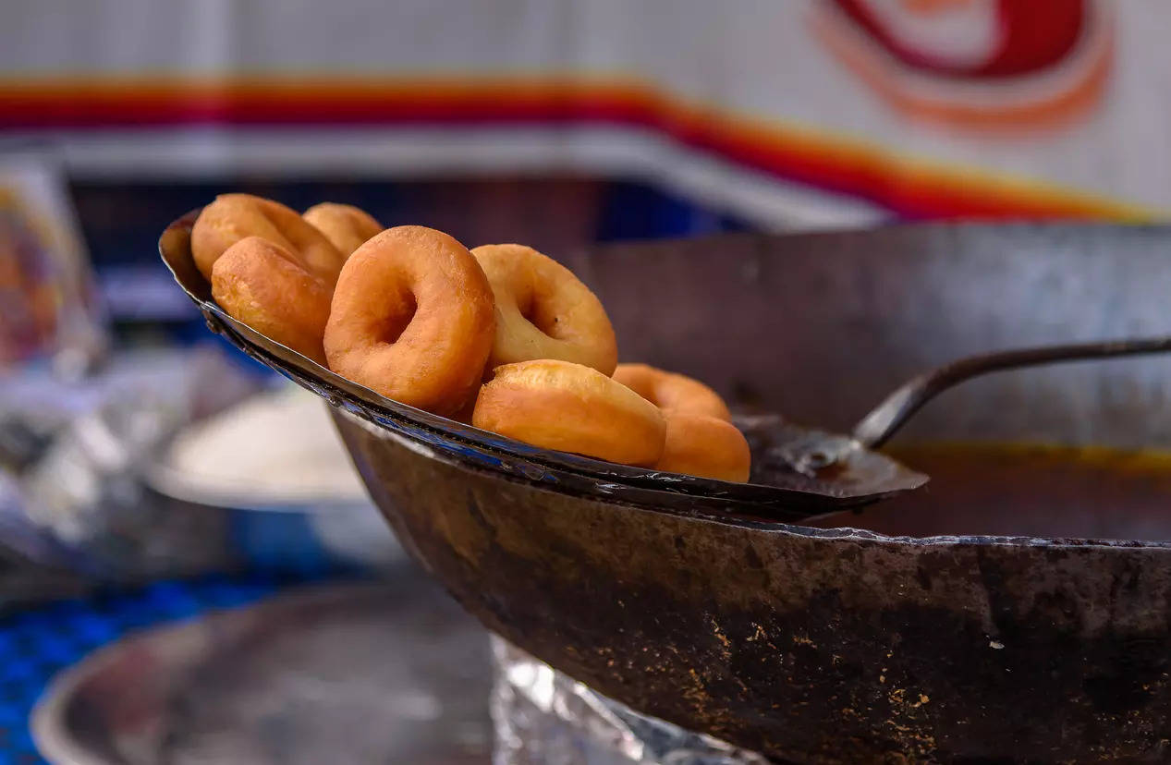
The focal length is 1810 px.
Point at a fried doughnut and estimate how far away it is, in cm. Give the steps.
Position in the image: (570, 411)
Edges: (481, 390), (664, 434)
Size in pixels = √((664 - 481)² + (434 - 390)²) = 188 px
Real size ≈ 7.3 cm
Depth = focal length × real size / size in pixels = 1810 × 7.3 / 188 = 70.3 cm
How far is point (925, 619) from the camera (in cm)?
65.7
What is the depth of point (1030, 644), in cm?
65.3
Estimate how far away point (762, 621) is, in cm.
68.1
